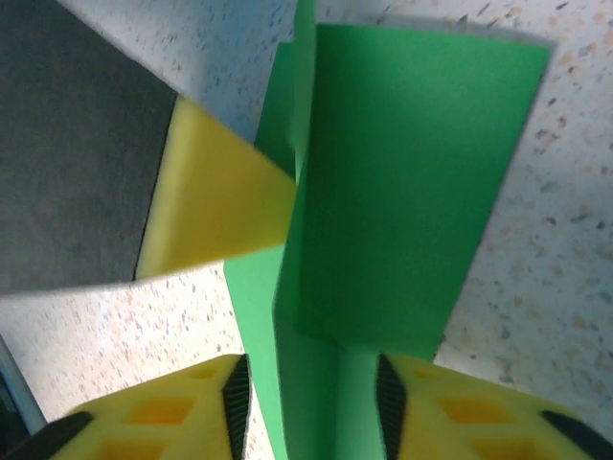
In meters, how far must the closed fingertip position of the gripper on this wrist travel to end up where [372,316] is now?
0.034

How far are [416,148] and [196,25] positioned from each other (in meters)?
0.138

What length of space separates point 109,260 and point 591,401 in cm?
11.0

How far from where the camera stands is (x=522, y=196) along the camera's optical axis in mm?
95

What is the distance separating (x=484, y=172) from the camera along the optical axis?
101 mm

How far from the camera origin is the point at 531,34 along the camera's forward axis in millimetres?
94

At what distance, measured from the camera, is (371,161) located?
120mm

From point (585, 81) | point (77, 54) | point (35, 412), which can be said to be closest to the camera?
point (77, 54)

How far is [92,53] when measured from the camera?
0.206ft

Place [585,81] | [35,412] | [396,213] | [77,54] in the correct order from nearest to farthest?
[77,54], [585,81], [396,213], [35,412]

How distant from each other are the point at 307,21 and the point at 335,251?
72mm

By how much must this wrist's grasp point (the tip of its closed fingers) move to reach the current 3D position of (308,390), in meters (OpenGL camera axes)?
(-0.001, -0.019, -0.034)

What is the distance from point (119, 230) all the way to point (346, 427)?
0.100 metres

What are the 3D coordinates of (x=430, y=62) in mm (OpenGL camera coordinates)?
(36, 50, -109)

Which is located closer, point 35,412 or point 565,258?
point 565,258

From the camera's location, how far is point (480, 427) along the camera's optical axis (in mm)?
59

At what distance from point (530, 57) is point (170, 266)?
9.9cm

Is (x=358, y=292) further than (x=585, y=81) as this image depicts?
Yes

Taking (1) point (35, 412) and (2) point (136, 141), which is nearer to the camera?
(2) point (136, 141)

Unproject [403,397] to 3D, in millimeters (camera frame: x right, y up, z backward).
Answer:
(18, -31, -71)

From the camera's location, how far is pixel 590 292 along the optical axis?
0.087 m

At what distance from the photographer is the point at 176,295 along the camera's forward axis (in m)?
0.196

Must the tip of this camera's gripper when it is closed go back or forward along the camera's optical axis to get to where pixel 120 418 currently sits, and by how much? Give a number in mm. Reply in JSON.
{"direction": "back", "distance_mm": 30}

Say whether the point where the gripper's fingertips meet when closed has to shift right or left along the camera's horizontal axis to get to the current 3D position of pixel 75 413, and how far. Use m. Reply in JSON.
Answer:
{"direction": "left", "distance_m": 0.042}

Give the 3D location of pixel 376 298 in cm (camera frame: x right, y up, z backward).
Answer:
(2.2, -2.0, -11.9)

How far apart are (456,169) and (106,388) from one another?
25.9 cm

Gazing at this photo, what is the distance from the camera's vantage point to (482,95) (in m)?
0.101
